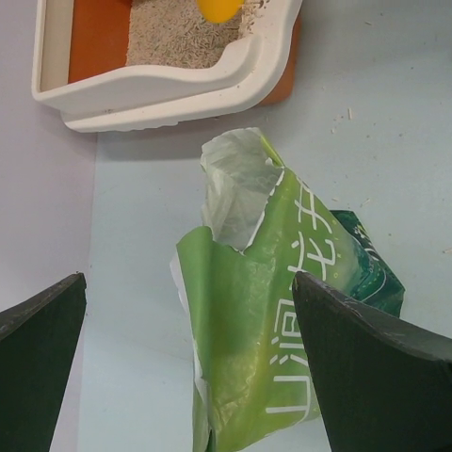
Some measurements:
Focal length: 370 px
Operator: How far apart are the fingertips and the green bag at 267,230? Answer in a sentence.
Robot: The green bag at 267,230 sits 10.7 centimeters from the gripper's fingertips.
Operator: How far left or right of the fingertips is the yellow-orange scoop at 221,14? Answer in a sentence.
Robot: The sideways correction needed to align the end effector with the yellow-orange scoop at 221,14 is 3.3 centimeters right.
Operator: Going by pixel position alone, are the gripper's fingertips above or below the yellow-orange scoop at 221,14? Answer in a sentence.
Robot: In the camera image, the gripper's fingertips are below the yellow-orange scoop at 221,14.
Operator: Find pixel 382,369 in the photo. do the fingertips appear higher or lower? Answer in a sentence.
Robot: In the photo, the fingertips appear higher than pixel 382,369.
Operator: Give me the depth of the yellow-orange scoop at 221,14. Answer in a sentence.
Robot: The range from the camera to the yellow-orange scoop at 221,14 is 37.0 centimeters.
